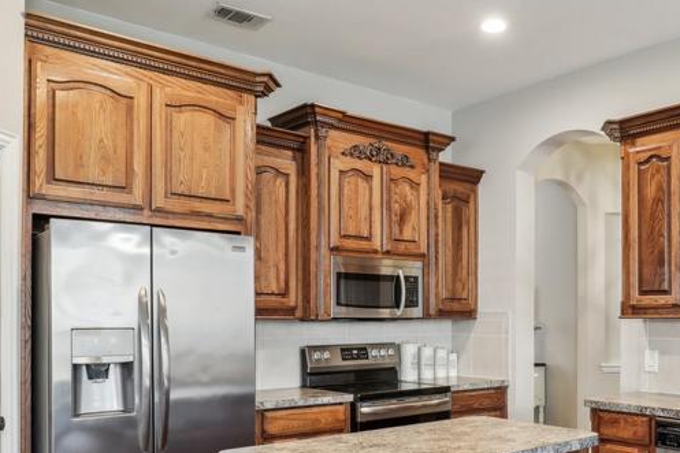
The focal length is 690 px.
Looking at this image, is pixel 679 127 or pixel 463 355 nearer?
pixel 679 127

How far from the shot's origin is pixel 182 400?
338 centimetres

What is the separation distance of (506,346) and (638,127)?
1948mm

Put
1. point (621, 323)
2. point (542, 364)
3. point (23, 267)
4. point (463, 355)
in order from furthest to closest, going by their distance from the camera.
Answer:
point (542, 364), point (463, 355), point (621, 323), point (23, 267)

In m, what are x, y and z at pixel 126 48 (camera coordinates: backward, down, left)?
(-3.55, -0.81, 0.96)

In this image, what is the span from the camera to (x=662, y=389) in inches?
150

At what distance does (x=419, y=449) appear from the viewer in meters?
2.23

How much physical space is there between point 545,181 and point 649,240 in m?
2.49

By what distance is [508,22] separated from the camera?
13.1 ft

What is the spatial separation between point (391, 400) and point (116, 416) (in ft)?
5.54

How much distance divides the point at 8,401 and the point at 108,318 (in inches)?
20.0

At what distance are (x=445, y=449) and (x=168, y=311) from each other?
5.46ft

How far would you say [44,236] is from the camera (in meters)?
3.24

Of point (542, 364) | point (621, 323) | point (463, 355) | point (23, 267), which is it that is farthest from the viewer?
point (542, 364)

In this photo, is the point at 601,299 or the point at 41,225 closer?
the point at 41,225

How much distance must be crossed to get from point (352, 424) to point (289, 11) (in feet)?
7.83

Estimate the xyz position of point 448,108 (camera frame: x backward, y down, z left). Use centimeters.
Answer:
(-577, -96, -92)

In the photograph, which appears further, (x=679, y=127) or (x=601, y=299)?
(x=601, y=299)

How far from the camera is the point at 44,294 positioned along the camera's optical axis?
321 cm

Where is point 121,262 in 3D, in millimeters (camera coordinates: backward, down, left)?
(-3335, 177, 964)

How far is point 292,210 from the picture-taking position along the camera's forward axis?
14.7 ft

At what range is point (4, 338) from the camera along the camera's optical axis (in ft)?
10.1

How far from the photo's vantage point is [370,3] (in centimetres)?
389
